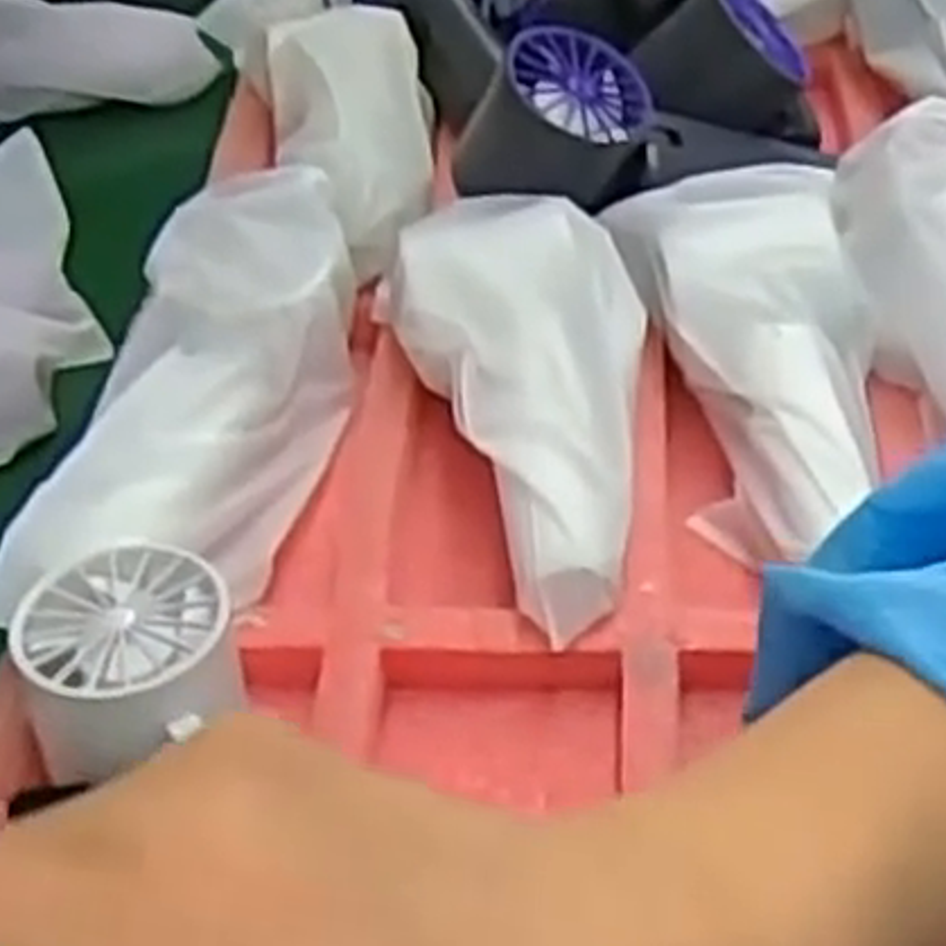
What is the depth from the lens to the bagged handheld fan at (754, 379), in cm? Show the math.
Edges: (689, 177), (808, 554)
Real size across the view ~ 12.5 cm
Size in the image = sqrt((808 - 689)**2 + (554 - 177)**2) = 395 px
Focal length ~ 1640 px
Depth = focal length * real size / size in the image = 1640 * 12.5 / 395 = 51.9 cm
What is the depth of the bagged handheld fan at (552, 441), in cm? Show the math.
Edges: (424, 216), (613, 609)
Real size across the view ~ 13.5 cm
Size in the image = sqrt((613 - 424)**2 + (609 - 216)**2) = 436 px
Depth = focal length * real size / size in the image = 1640 * 13.5 / 436 = 50.8 cm
